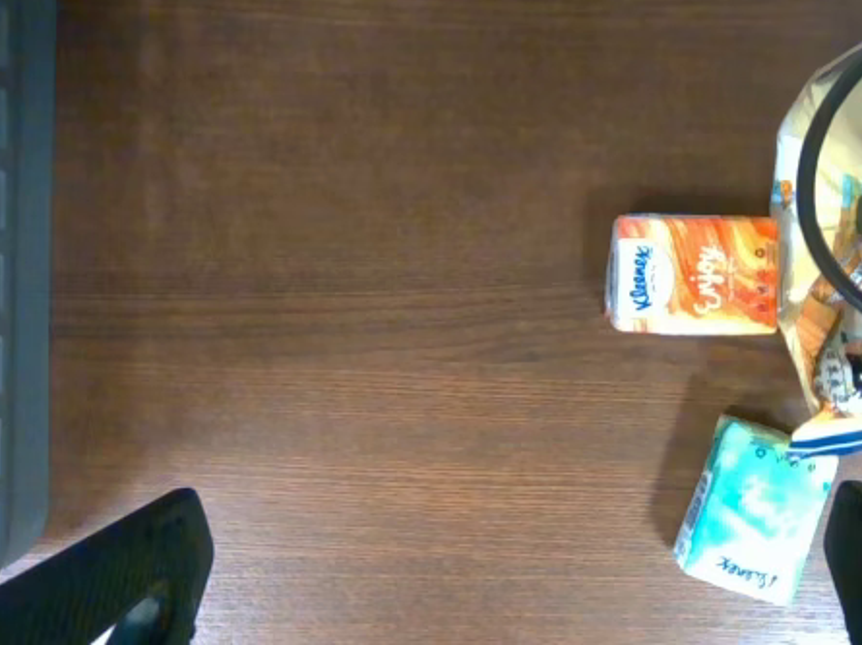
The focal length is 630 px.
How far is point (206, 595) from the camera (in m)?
0.316
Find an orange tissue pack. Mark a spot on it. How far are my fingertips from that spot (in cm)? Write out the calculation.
Where the fingertips would meet: at (515, 519), depth ≈ 9.5 cm
Orange tissue pack: at (690, 264), depth ≈ 29.0 cm
Ahead = object depth - fingertip depth = 29.0 - 9.5 = 19.5 cm
Right of the fingertips ≈ 7.9 cm
Down from the fingertips ≈ -4.9 cm
Straight-line distance = √(ahead² + right² + down²) = √(19.5² + 7.9² + (-4.9)²) = 21.6 cm
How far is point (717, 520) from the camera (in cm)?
28.7
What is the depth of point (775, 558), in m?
0.284
